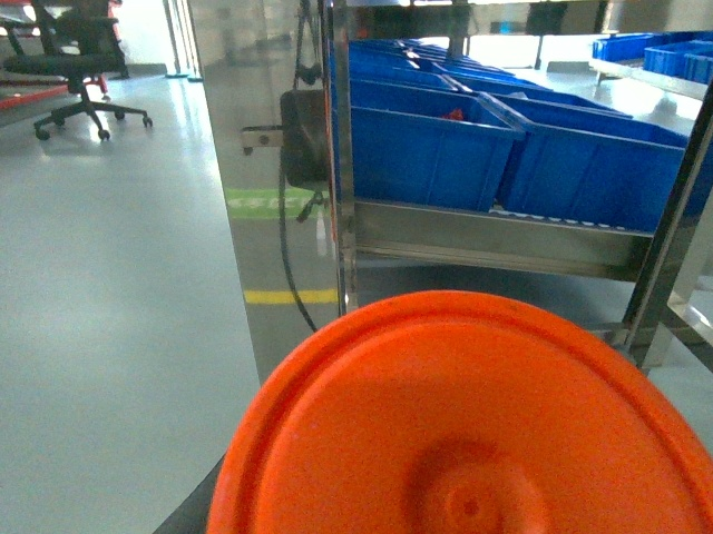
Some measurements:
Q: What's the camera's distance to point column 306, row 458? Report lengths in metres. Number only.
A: 0.078
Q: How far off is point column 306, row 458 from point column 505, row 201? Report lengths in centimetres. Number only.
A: 86.9
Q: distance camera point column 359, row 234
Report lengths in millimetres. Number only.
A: 825
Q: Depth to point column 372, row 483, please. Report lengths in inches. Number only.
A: 3.0
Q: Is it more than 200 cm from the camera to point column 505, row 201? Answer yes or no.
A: No
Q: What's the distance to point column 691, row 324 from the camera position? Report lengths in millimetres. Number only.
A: 740
